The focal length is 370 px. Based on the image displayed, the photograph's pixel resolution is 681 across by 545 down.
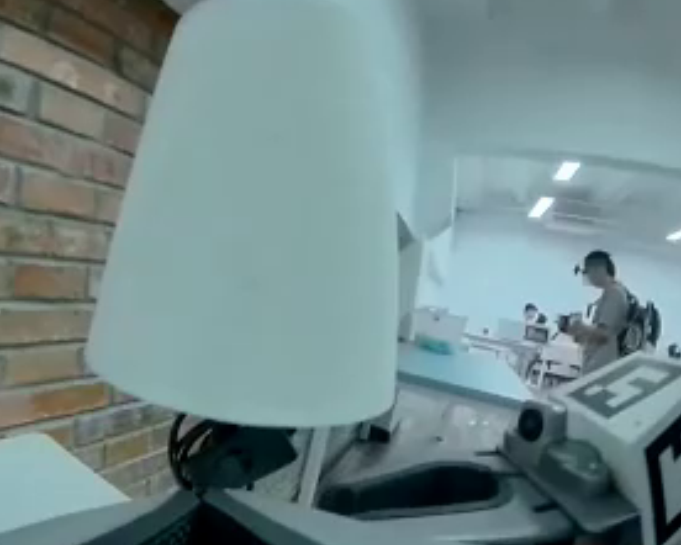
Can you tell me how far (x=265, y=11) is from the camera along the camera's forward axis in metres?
0.146

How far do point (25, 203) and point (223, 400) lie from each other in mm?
427

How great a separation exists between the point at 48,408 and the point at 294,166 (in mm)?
503

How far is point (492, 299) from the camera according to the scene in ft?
17.471

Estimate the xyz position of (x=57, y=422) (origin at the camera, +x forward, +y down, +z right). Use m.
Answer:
(0.400, 0.218, -0.392)

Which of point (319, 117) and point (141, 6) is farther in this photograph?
point (141, 6)

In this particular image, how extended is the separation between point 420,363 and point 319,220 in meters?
1.618

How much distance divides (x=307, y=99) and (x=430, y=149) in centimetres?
279.8

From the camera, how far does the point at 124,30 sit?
18.00 inches

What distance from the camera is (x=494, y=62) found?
265.6 cm

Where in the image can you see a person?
[603, 302]

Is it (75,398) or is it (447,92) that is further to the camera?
(447,92)

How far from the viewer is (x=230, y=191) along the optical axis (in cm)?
12.8

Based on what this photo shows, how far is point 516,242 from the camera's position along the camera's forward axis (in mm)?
5329

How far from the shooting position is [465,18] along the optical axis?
268.3 cm

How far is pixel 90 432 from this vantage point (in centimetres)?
45.7

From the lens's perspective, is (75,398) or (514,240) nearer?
(75,398)

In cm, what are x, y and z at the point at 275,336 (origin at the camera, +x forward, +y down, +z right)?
(12.3, 2.2, -2.1)
